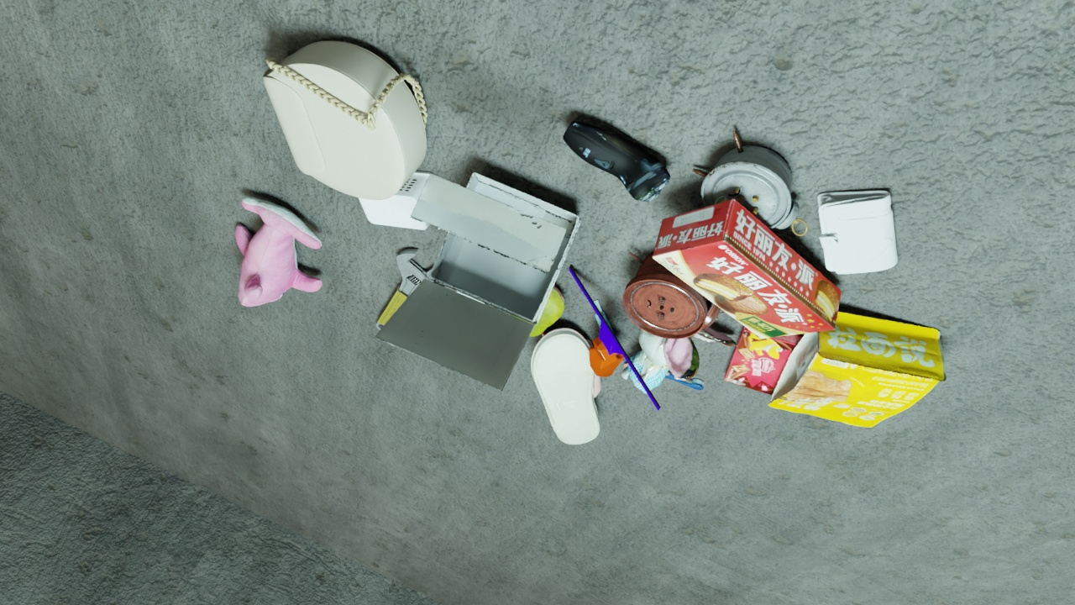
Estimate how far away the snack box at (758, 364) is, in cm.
114.8
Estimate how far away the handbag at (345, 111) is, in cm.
103.8
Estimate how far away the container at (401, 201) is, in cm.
115.2
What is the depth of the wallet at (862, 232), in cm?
91.7
